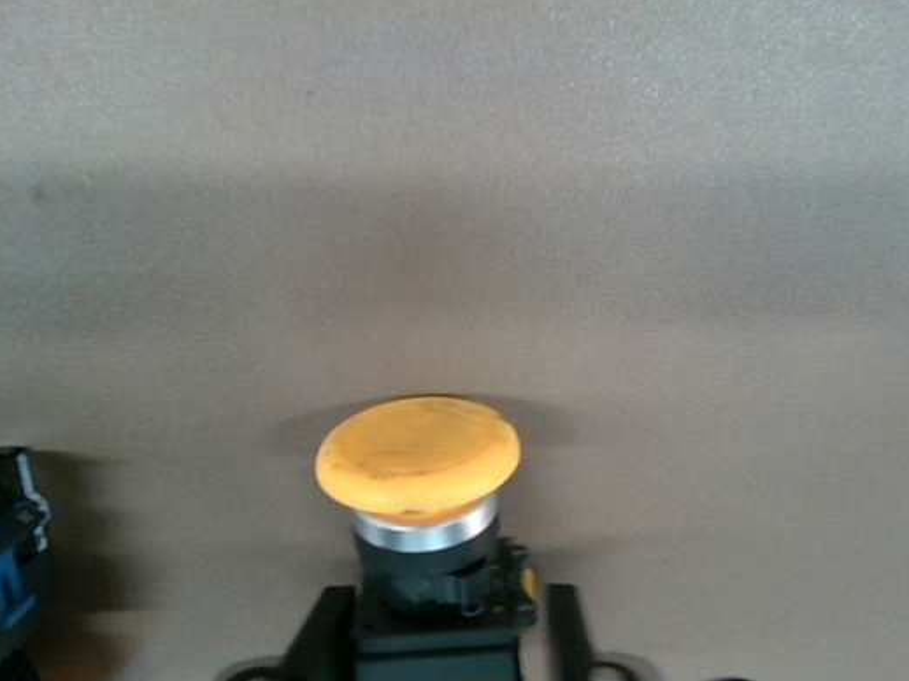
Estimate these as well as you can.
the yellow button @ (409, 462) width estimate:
0.037 m
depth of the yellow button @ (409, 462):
0.122 m
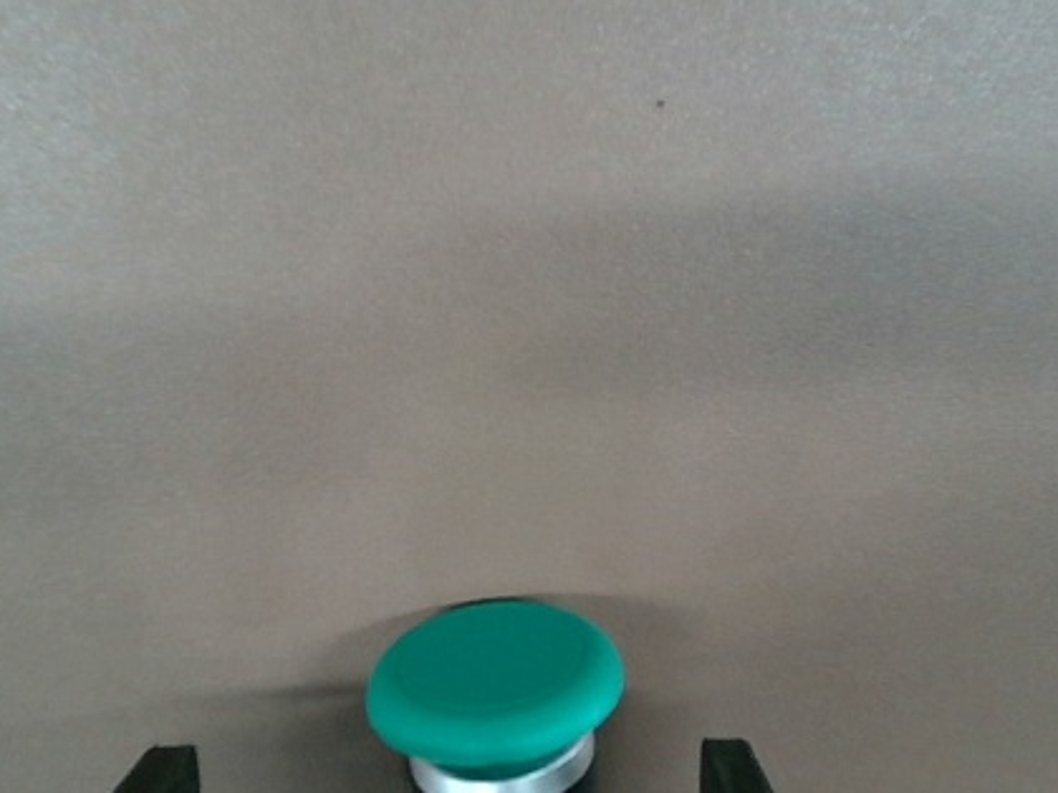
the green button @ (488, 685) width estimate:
0.038 m
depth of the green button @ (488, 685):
0.146 m
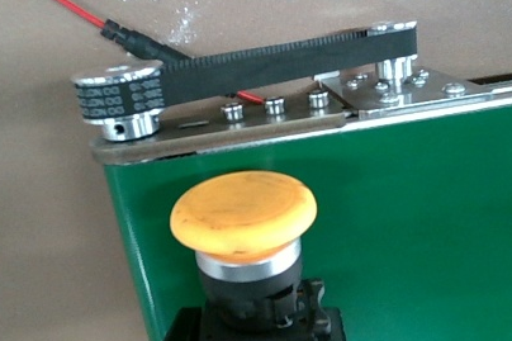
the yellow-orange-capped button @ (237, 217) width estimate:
0.037 m
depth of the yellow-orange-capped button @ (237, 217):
0.125 m
